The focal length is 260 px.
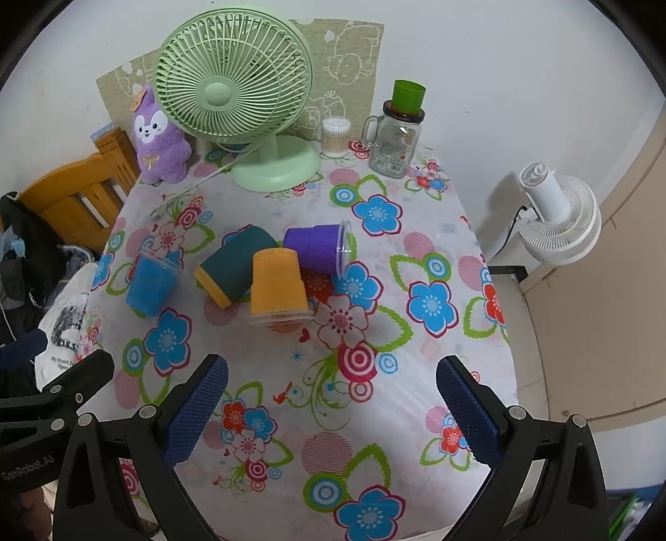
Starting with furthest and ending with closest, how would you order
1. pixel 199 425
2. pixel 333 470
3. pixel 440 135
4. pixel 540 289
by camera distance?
1. pixel 540 289
2. pixel 440 135
3. pixel 333 470
4. pixel 199 425

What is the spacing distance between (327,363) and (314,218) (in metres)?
0.224

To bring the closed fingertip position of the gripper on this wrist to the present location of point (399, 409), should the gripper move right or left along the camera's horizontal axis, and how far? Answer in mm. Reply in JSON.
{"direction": "right", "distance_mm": 81}

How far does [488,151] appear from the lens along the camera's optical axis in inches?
20.77

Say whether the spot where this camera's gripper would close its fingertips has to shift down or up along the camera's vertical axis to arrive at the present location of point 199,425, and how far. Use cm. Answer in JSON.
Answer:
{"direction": "down", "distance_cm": 1.8}

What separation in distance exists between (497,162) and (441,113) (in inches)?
9.95

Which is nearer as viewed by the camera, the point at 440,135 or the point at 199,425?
the point at 199,425

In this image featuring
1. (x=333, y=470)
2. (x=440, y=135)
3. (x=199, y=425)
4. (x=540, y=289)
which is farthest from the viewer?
(x=540, y=289)

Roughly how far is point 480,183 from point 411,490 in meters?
0.773

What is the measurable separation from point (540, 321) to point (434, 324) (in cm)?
124.7

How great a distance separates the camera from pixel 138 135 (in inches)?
13.27

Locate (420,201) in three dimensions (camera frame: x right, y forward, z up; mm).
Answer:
(163, 430, 152)

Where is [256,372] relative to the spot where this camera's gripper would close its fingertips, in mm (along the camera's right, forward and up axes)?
(-92, 160, -70)

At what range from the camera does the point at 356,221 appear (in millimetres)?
399

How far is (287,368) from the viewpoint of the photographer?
294 mm

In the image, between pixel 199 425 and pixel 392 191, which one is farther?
pixel 392 191

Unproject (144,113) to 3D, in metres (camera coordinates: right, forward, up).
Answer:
(-0.365, 0.314, 0.334)

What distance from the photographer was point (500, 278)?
1.231 metres

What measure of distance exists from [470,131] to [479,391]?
2.121 ft

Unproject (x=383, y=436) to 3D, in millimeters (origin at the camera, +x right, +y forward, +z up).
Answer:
(61, 260, -178)

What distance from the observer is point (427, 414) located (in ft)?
0.891

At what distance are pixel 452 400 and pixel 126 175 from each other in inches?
28.38

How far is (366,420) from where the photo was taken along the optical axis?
26.9 cm

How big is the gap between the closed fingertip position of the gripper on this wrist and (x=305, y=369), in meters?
0.181

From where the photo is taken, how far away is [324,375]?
0.959 feet

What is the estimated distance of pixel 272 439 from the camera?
25.4 centimetres
